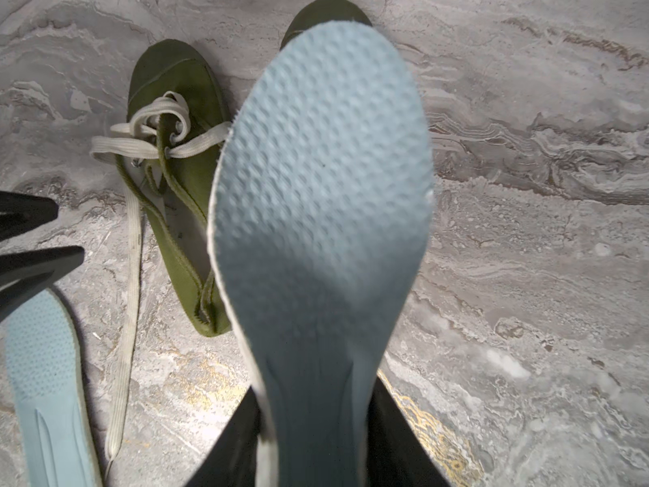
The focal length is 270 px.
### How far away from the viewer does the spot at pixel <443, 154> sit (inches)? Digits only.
9.8

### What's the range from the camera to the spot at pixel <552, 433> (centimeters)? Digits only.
21.5

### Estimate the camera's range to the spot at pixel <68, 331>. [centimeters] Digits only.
26.9

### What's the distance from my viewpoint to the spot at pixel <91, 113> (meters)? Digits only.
0.297

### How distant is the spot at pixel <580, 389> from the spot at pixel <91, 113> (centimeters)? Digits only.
52.5

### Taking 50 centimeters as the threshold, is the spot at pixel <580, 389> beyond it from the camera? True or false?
False

